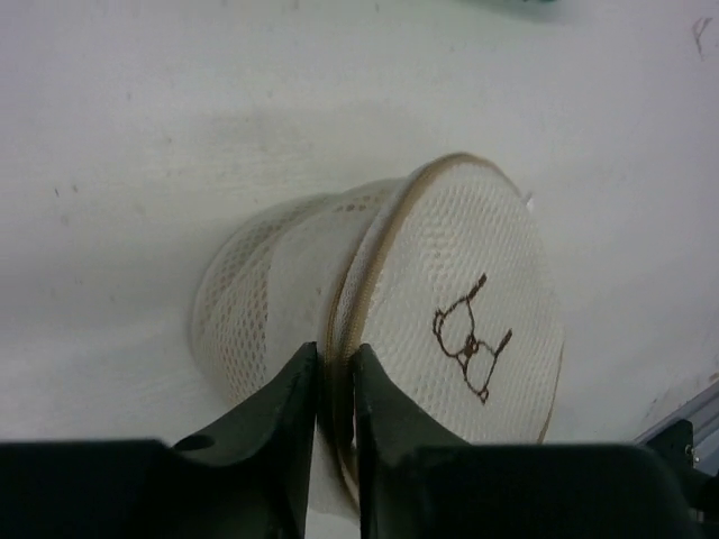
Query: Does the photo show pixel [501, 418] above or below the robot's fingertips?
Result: Below.
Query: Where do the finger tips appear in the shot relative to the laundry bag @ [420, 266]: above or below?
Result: Below.
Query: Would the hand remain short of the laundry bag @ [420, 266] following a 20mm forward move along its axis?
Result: Yes.
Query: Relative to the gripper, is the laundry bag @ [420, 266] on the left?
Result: No.
